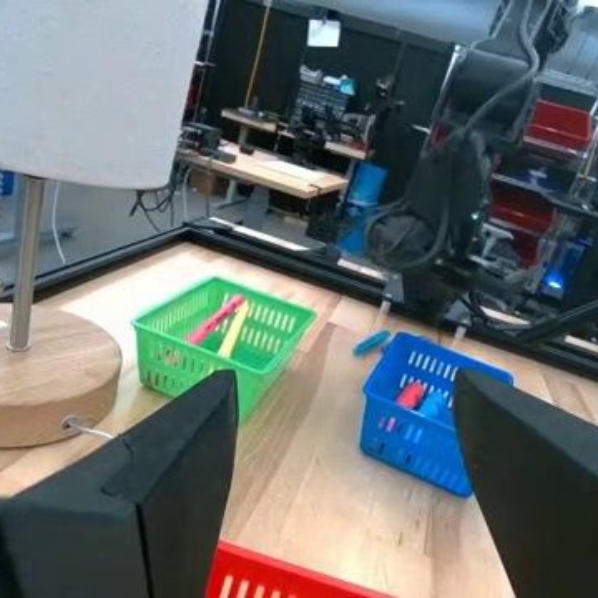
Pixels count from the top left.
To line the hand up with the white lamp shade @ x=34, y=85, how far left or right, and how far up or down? 142 millimetres left and 67 millimetres up
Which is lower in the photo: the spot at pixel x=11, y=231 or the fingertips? the fingertips
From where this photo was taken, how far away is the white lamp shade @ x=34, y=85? 261 millimetres
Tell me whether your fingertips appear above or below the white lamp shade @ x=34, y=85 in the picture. below
